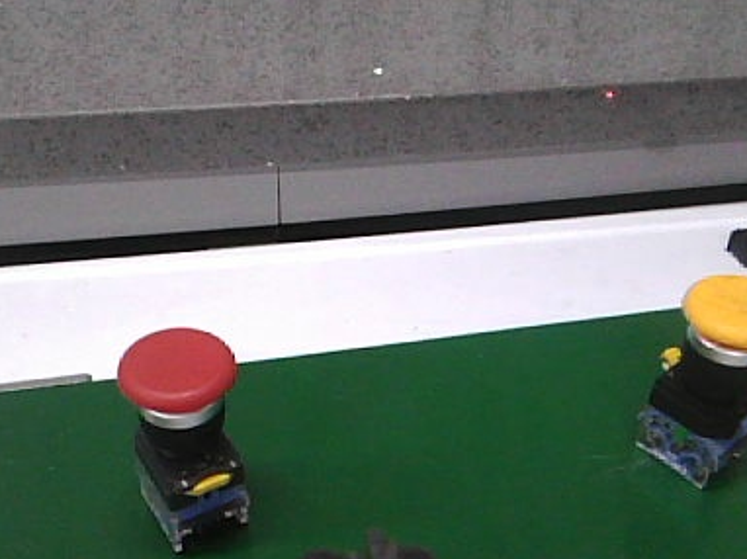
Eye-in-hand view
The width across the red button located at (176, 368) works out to 37 mm.
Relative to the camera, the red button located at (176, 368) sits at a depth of 304 mm.
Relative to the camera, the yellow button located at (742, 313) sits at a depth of 336 mm.
